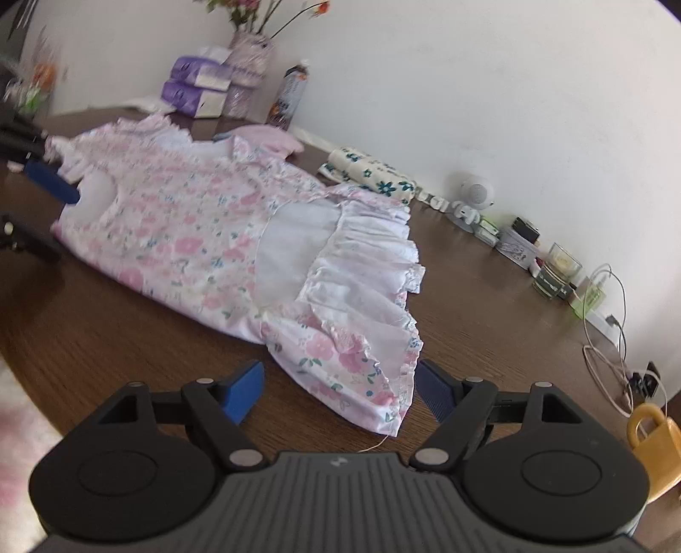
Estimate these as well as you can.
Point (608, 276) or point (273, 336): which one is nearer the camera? Point (273, 336).
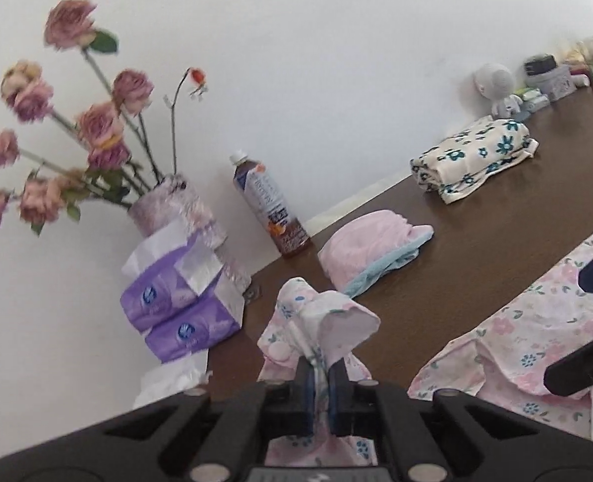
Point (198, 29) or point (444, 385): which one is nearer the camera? Point (444, 385).
